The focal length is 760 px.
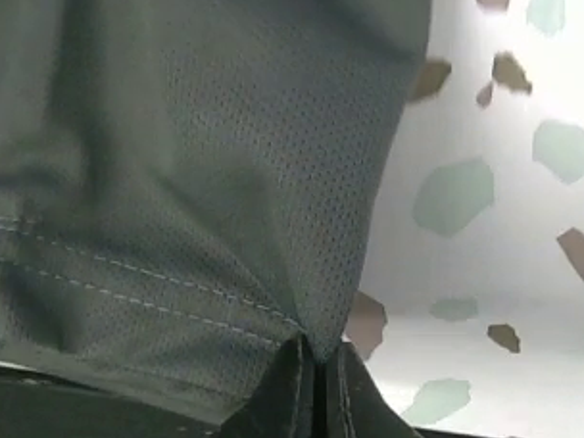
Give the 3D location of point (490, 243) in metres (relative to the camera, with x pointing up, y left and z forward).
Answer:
(-0.006, -0.046, 0.174)

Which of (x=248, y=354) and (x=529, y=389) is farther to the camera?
(x=529, y=389)

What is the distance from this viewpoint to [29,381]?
21.1 cm

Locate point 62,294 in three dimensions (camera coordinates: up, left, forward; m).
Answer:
(-0.017, 0.051, 0.172)

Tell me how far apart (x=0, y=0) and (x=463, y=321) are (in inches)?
5.03

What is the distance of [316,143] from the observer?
0.520 feet

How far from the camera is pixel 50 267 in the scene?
0.564 ft

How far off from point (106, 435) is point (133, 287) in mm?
65

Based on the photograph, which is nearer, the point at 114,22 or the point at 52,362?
the point at 114,22

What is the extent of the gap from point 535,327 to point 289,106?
0.081m

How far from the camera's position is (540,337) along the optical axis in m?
0.181

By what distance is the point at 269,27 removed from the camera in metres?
0.155

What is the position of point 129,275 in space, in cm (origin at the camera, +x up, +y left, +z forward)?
(-1.3, 3.6, 17.2)

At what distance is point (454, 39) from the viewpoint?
0.158 meters

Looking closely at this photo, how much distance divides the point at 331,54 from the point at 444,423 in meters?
0.102

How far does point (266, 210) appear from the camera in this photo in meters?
0.164

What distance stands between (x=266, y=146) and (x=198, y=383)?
55 millimetres

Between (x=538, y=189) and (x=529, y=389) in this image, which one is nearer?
(x=538, y=189)

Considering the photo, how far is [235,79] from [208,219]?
0.031 metres

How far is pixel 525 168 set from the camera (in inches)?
6.52

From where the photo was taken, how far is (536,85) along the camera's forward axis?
15.8 cm
